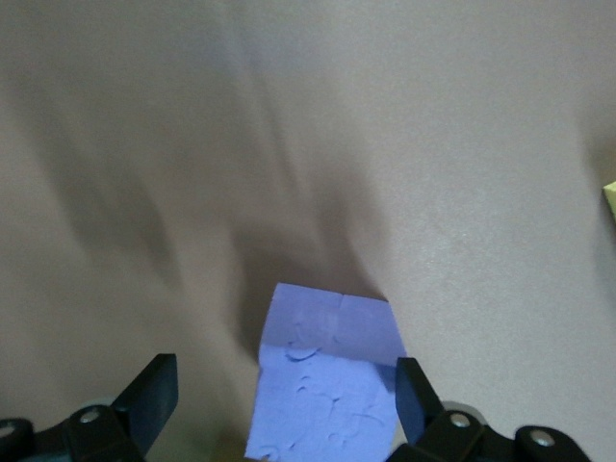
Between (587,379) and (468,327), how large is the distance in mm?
76

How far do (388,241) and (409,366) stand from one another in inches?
2.73

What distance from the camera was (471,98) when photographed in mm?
169

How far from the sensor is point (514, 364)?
208 mm

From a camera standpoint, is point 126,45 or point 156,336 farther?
point 156,336

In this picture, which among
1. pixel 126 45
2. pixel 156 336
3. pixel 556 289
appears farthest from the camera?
pixel 156 336

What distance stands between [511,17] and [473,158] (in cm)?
6.0

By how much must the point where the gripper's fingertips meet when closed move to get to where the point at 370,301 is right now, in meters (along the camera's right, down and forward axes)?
(0.042, -0.027, 0.033)

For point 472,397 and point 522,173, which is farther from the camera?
point 472,397

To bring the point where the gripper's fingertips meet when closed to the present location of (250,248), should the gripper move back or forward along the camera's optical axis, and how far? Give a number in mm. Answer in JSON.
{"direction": "forward", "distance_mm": 33}

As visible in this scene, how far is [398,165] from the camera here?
0.180 m

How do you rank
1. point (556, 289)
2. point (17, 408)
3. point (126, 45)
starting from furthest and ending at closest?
point (17, 408) → point (556, 289) → point (126, 45)

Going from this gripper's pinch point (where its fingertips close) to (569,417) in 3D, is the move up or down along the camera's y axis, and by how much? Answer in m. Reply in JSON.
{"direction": "down", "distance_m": 0.044}

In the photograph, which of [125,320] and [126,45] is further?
[125,320]

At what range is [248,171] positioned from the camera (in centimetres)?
18.5

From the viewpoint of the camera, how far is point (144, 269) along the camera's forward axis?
0.204m

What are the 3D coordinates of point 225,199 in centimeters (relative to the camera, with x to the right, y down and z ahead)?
(-4.3, -1.8, 19.0)

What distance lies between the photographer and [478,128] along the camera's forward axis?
173 mm

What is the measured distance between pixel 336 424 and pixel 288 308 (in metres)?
0.054

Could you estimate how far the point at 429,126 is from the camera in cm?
17.4

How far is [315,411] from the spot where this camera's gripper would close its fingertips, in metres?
0.019

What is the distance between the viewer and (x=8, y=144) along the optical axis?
0.618 feet

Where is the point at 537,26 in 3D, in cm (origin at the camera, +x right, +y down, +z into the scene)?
(9.7, -9.0, 15.9)

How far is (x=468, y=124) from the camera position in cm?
17.2

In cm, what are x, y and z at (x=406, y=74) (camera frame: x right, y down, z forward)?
(4.3, -7.3, 16.8)

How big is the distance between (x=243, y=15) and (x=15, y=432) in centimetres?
17.0
